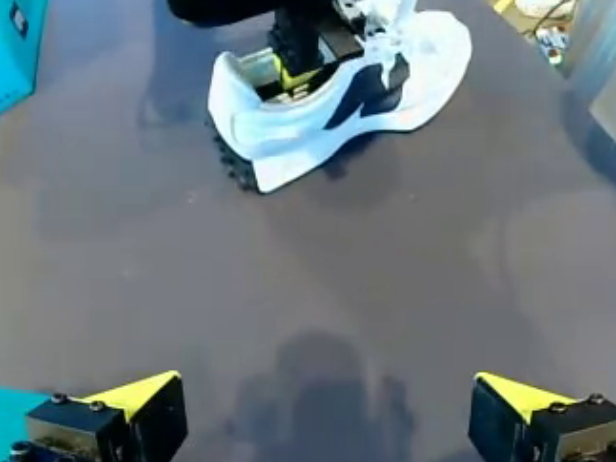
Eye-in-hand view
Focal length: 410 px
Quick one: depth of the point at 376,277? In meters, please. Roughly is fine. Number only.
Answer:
0.32
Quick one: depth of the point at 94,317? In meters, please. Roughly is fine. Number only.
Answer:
0.32
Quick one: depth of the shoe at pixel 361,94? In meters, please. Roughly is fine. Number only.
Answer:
0.32
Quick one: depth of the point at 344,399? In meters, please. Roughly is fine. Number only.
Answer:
0.29
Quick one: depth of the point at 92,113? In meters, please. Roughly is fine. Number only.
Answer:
0.42
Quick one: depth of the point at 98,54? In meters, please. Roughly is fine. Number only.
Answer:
0.46
